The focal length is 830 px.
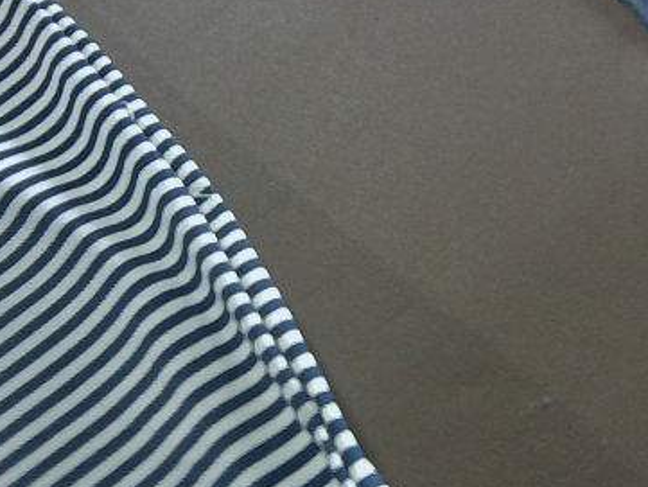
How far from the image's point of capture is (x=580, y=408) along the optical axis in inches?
7.34

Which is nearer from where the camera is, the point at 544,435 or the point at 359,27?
the point at 544,435

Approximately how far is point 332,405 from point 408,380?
0.024 meters

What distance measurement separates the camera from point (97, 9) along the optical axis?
24.5cm

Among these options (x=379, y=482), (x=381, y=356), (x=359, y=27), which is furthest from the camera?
(x=359, y=27)

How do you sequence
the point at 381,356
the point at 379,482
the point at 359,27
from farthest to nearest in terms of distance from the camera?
1. the point at 359,27
2. the point at 381,356
3. the point at 379,482

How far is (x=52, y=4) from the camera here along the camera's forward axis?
0.785ft

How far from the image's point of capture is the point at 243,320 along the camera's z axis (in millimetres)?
193

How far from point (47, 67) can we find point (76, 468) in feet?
0.347

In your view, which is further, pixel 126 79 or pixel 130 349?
pixel 126 79

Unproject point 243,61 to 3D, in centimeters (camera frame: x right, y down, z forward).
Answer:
(-2.2, -5.0, 23.0)

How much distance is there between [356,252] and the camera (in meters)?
0.208

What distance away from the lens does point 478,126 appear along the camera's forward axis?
210 millimetres

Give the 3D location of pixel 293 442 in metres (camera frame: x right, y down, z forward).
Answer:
(-0.006, 0.043, 0.185)

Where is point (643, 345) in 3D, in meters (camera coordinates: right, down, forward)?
(0.073, 0.024, 0.187)

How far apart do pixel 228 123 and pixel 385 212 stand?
5.1 centimetres

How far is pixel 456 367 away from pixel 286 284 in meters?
0.047

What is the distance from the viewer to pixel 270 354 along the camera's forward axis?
7.43 inches

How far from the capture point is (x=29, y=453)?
20.5cm

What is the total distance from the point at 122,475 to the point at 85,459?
0.035 feet

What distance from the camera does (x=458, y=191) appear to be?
20.7 cm

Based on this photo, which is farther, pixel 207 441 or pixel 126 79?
pixel 126 79
